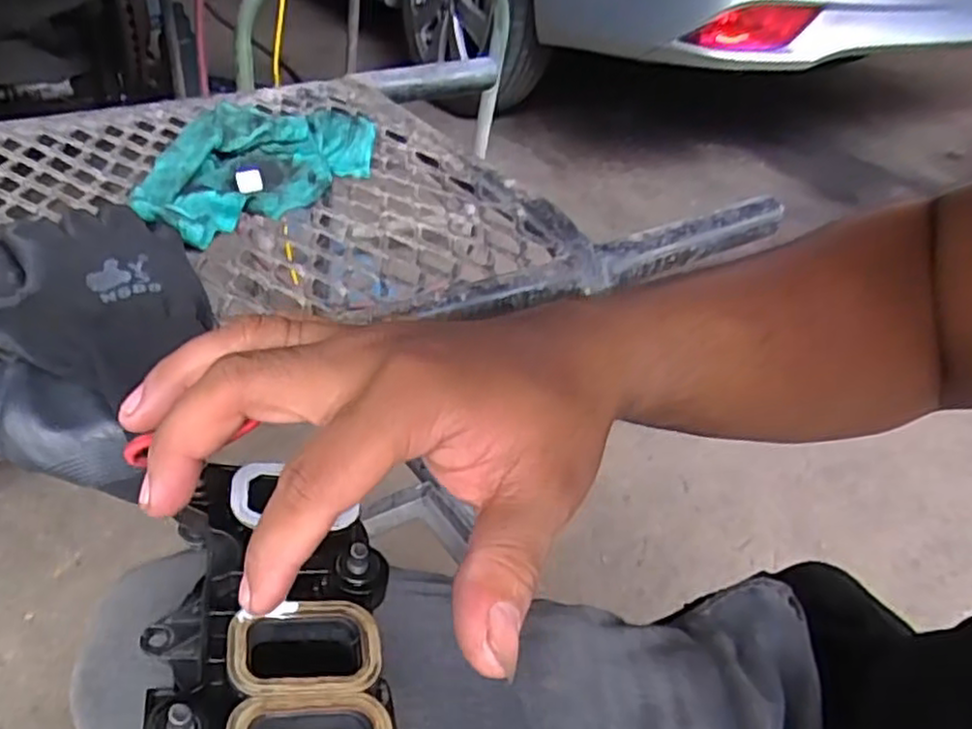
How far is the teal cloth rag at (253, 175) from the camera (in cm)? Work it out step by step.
Opposite edges: (131, 208), (363, 114)
Real size ≈ 18.3 cm
Size in the image = √((363 − 131)² + (208 − 114)²) = 250 px
Focal length ≈ 710 px
Depth = focal length × real size / size in the image = 710 × 18.3 / 250 = 52.0 cm
